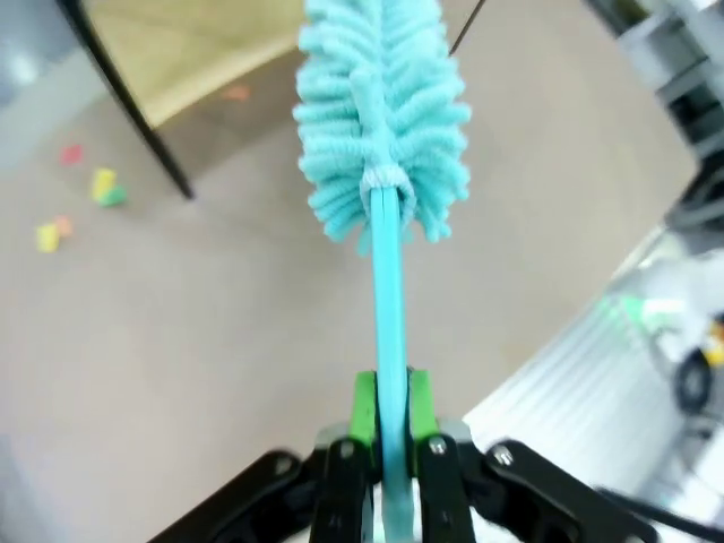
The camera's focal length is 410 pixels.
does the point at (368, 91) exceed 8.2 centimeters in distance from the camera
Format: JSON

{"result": true}

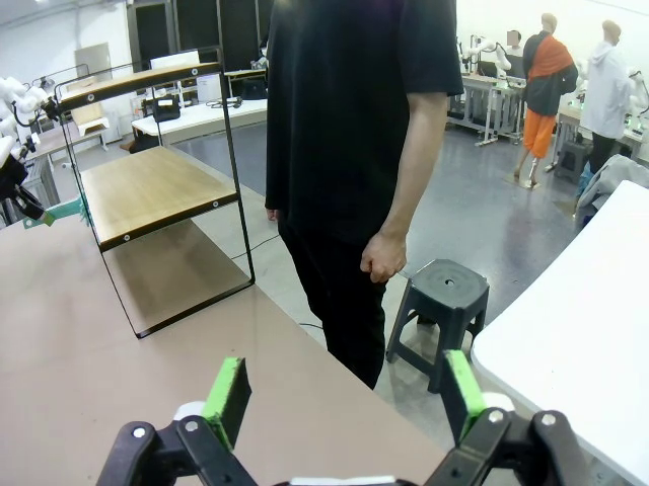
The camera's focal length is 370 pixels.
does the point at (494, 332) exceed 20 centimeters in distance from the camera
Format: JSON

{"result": true}

